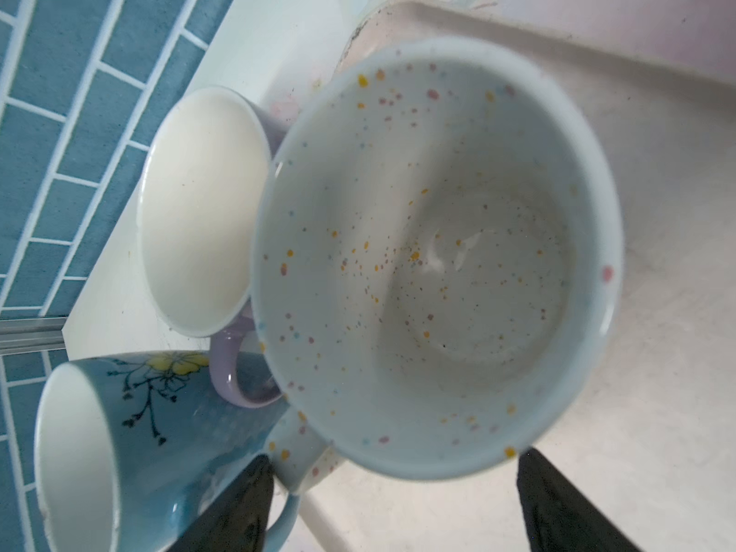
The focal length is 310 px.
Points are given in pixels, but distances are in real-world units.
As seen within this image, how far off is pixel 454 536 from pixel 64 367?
0.631ft

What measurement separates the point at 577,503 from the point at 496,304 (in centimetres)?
8.7

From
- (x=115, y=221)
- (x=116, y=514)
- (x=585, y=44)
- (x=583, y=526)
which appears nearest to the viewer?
(x=583, y=526)

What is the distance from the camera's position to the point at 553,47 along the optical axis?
0.139 m

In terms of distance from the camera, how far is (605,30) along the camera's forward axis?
0.421ft

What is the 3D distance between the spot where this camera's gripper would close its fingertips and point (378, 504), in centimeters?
11.6

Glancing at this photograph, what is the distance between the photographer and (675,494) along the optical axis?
0.108 m

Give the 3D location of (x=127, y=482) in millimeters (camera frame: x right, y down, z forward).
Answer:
(-80, 65, 108)

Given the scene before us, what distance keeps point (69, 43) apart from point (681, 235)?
0.435 metres

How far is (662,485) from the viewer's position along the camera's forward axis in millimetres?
110

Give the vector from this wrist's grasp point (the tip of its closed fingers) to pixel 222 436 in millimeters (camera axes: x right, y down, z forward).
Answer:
(-69, 11, 42)

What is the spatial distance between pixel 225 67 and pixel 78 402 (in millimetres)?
261

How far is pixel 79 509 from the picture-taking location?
5.29 inches

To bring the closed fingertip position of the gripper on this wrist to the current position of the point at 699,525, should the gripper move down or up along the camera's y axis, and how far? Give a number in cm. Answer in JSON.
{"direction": "down", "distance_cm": 3.3}

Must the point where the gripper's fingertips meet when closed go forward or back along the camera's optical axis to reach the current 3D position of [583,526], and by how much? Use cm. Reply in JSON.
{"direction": "back", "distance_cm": 3.3}

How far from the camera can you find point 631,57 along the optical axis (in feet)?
0.403

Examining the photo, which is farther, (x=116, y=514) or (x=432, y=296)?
(x=432, y=296)

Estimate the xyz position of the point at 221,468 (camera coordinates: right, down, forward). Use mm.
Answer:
(-61, 76, 132)

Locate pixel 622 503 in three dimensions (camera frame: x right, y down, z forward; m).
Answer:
(0.104, 0.087, 0.116)

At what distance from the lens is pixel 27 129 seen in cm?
31.1

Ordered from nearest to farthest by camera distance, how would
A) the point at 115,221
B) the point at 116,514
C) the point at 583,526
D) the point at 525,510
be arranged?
the point at 583,526, the point at 525,510, the point at 116,514, the point at 115,221

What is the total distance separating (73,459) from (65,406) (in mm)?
22

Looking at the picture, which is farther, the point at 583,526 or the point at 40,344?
the point at 40,344

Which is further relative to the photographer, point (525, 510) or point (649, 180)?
point (649, 180)

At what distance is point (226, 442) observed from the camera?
5.35 inches

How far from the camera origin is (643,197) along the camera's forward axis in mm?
118

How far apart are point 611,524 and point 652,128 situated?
0.134 metres
